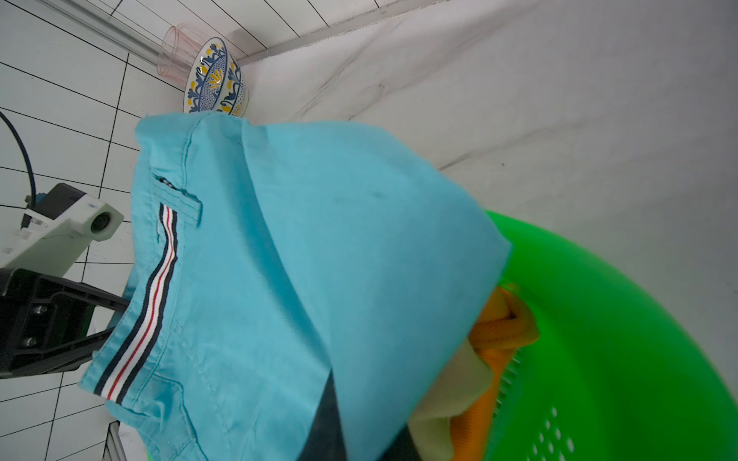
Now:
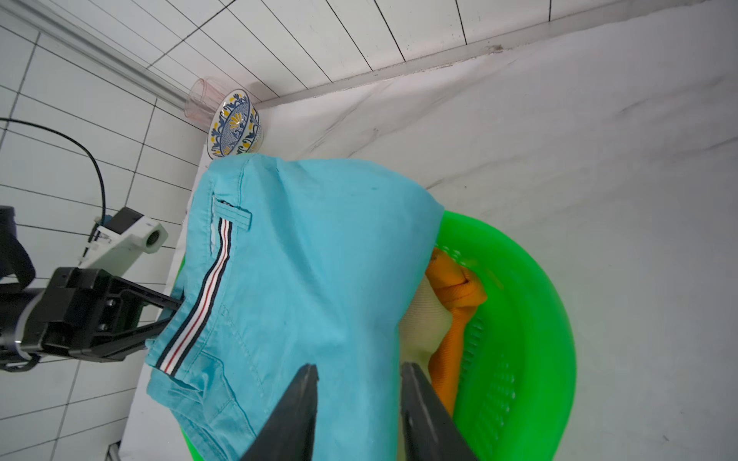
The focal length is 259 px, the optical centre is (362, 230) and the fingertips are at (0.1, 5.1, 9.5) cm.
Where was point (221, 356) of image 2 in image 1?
[180, 379]
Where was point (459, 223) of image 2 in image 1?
[511, 232]
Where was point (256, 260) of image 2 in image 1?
[212, 269]
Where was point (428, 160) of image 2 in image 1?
[450, 126]
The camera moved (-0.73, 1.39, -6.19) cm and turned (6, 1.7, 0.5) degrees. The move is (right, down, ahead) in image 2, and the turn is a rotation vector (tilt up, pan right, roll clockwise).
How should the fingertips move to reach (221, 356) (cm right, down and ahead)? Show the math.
Same point in image 1: (180, 379)
Lens distortion: small
With the camera's turn undone = (180, 379) rotated by (-6, -1.7, -0.5) degrees = (156, 423)
Shift in y = 423 - 356 = 67 px
Pixels from centre = 423 - 230 = 193 px
Depth = (focal length * move down - pixels from centre * move ahead) / shift = (259 * 1.39 - 193 * (-6.19)) / 67 = (360.01 - (-1194.67)) / 67 = 1554.68 / 67 = 23.2 cm
Right of the camera ≈ -12.7 cm
Down from the camera ≈ 10.5 cm
Offset = (right, down, depth) - fingertips = (-12.7, 10.5, 23.2) - (0.1, 5.1, 9.5) = (-12.8, 5.4, 13.7) cm
Between the fingers? no
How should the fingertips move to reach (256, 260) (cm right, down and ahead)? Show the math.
Same point in image 1: (212, 269)
Lens distortion: small
With the camera's turn undone = (212, 269) rotated by (-6, -1.7, -0.5) degrees = (199, 300)
Shift in x = 199 - 256 = -57 px
Pixels from centre = 199 - 362 = -163 px
Depth = (focal length * move right - pixels from centre * move ahead) / shift = (259 * (-0.73) - (-163) * (-6.19)) / (-57) = (-189.07 - 1008.97) / (-57) = -1198.04 / (-57) = 21.0 cm
Right of the camera = (x - centre x) * depth / focal length = (256 - 362) * 21.0 / 259 = -8.6 cm
Down from the camera = (y - centre y) * depth / focal length = (260 - 230) * 21.0 / 259 = 2.4 cm
Offset = (right, down, depth) - fingertips = (-8.6, 2.4, 21.0) - (0.1, 5.1, 9.5) = (-8.7, -2.7, 11.5) cm
Between the fingers? no
